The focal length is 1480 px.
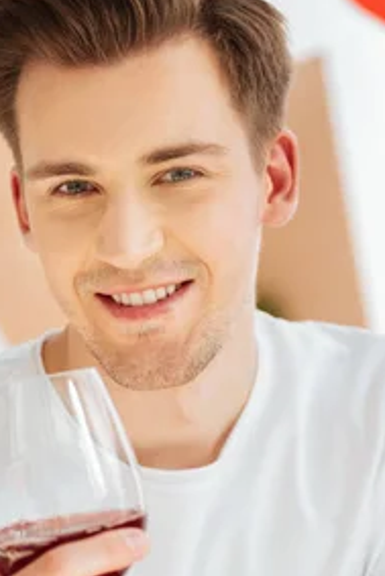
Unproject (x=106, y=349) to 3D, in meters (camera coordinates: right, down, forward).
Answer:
(-0.07, 0.05, 1.21)

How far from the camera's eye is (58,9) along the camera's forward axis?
1.24 metres

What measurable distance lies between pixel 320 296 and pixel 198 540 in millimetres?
1527

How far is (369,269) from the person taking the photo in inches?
127

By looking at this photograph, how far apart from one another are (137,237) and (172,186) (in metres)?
0.08

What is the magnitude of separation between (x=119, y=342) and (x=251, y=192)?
0.21m

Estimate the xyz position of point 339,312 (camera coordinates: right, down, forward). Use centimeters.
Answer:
(27, 4, 272)

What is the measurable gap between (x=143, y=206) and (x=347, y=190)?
171 cm

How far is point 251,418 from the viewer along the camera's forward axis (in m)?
1.29

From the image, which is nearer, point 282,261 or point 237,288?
point 237,288

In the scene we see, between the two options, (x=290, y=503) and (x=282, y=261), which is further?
(x=282, y=261)

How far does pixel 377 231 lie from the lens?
3285mm

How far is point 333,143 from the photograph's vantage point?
9.32 feet

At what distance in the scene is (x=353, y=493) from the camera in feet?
4.10

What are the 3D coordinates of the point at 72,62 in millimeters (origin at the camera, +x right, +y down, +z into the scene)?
(-100, -188, 1254)

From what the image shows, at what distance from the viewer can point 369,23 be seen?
10.9ft

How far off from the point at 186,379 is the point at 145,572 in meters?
0.16

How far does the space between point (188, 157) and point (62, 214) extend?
0.39 ft

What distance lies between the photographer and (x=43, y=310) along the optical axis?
2314 millimetres

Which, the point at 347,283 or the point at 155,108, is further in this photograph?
the point at 347,283

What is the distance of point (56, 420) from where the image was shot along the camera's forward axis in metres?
0.87
